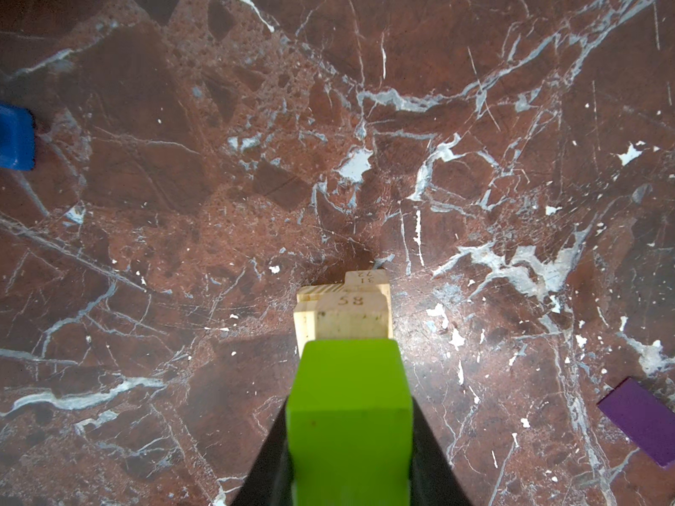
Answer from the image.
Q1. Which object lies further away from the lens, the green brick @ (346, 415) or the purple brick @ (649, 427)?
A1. purple brick

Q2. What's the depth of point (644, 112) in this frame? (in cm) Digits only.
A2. 14.4

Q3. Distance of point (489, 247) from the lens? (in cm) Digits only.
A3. 16.9

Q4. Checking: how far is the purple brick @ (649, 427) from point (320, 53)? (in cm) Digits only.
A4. 29.5

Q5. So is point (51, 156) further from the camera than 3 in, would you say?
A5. yes

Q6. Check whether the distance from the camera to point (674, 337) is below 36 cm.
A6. yes

